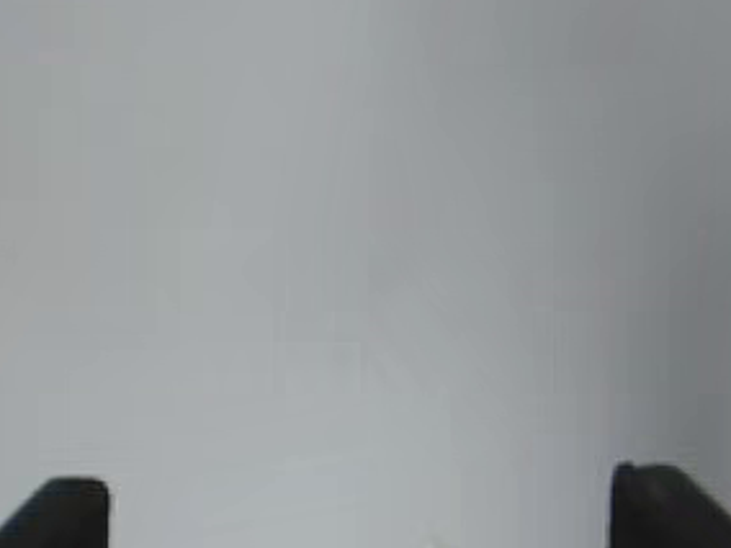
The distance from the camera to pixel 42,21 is 0.40 m.
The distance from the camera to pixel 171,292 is 0.40 m.
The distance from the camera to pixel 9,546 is 0.10 m.
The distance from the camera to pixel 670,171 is 0.39 m.
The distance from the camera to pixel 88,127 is 0.40 m.
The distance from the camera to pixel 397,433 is 0.39 m.
